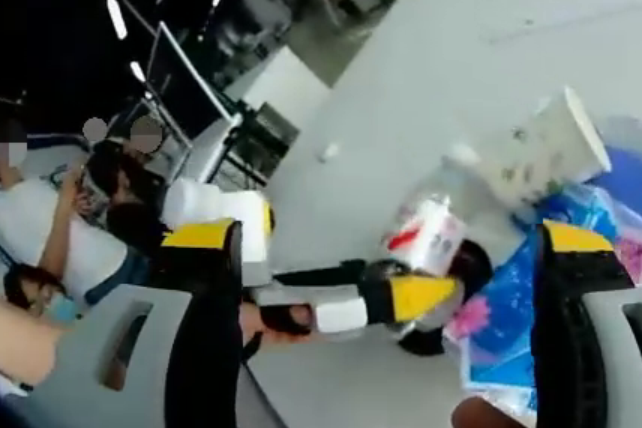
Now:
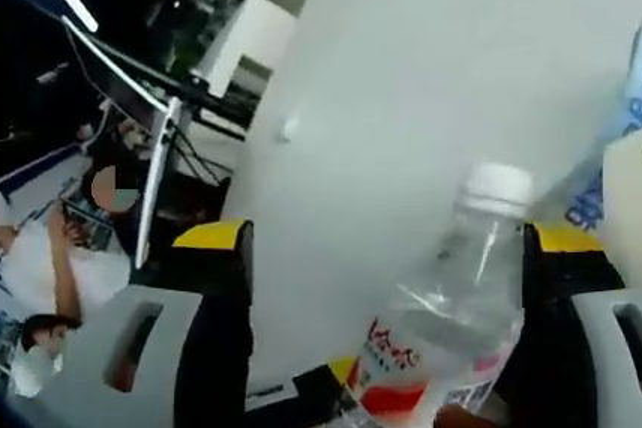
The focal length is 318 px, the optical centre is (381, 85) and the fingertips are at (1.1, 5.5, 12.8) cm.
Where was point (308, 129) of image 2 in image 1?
[343, 156]
